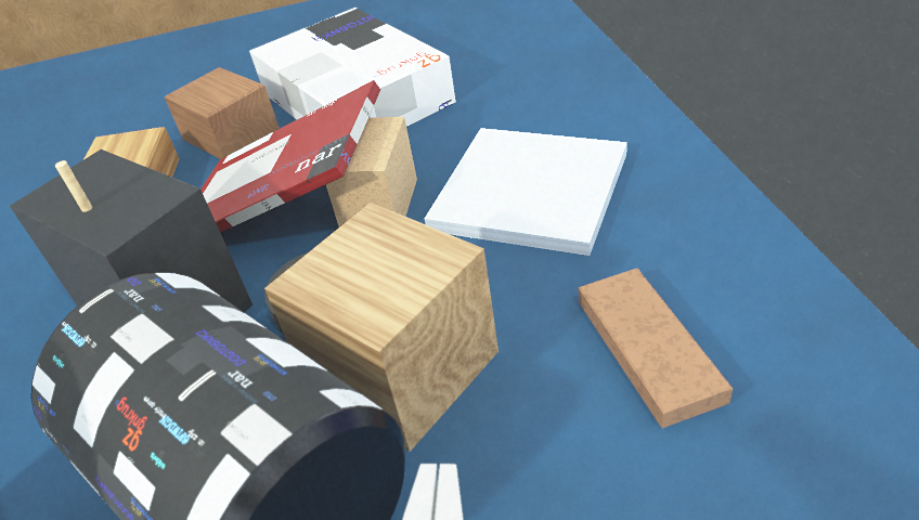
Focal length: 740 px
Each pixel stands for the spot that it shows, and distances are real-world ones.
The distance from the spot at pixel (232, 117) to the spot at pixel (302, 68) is 5 cm.
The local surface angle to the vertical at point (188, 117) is 0°.
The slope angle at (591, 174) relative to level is 0°.
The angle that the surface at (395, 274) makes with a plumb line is 90°.
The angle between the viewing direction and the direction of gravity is 48°.
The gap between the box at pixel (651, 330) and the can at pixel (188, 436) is 9 cm.
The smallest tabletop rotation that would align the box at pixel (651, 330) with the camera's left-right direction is 72°.
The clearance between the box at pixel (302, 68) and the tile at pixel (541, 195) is 4 cm.
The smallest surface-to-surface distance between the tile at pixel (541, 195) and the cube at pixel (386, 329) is 5 cm.
